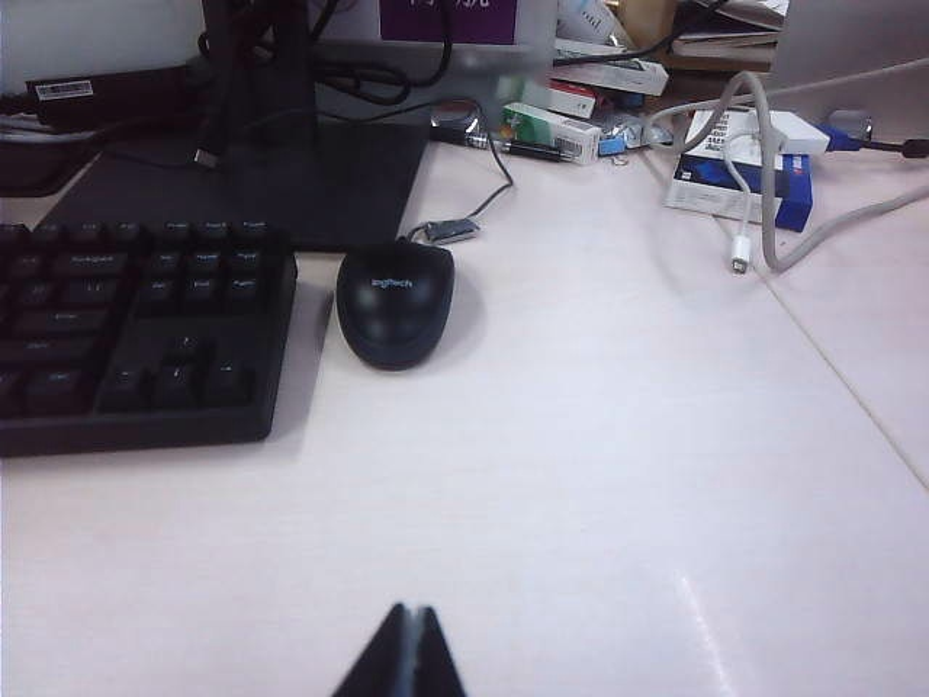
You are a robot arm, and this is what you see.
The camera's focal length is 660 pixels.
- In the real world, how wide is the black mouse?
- around 56mm
